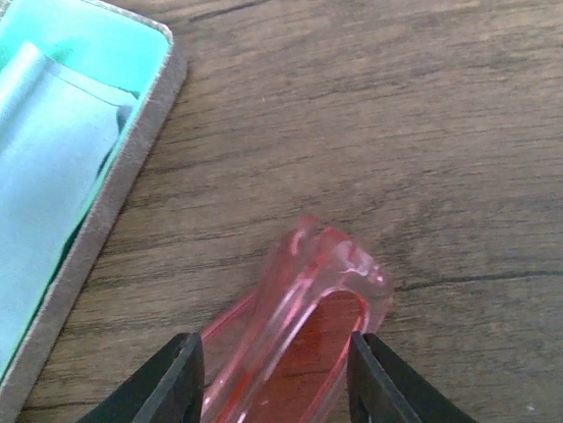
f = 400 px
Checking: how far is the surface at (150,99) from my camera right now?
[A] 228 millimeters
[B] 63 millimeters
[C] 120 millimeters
C
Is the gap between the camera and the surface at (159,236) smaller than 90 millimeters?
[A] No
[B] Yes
A
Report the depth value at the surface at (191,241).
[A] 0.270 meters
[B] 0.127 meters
B
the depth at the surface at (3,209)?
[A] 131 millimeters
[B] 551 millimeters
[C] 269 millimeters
A
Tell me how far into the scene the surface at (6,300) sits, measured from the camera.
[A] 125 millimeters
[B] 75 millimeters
A
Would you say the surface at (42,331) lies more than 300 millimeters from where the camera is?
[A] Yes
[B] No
B
